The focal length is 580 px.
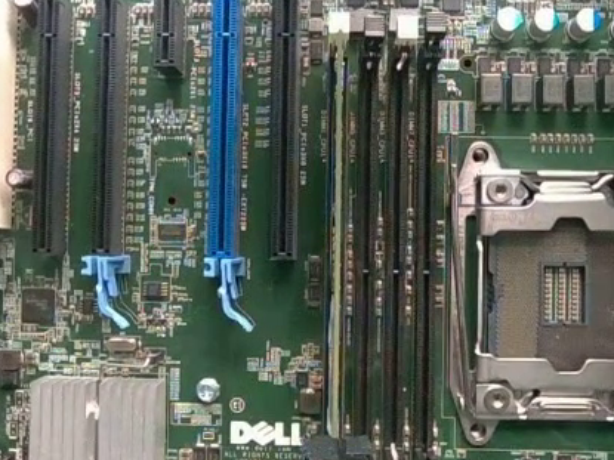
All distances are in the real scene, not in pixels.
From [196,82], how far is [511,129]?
0.113 meters

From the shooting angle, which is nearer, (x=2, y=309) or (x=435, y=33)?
(x=435, y=33)

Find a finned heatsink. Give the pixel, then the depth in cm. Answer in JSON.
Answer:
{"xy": [96, 438], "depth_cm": 19.8}

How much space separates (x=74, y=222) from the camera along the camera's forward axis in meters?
0.210

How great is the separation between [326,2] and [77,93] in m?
0.096

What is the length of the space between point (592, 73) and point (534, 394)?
114 millimetres

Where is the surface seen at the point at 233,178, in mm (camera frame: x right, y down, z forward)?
(-25, -18, 201)

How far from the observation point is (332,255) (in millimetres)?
203

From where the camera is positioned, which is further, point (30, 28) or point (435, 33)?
point (30, 28)

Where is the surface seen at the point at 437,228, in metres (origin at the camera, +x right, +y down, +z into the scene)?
(0.046, 0.000, 0.204)

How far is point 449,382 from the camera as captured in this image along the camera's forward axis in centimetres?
20.1

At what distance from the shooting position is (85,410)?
0.644ft

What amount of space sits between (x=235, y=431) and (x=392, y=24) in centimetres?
15.3

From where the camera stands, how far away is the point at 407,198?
20.4cm

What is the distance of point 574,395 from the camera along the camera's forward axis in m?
0.196

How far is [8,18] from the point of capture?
206 mm

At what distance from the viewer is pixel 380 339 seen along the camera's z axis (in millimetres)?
201
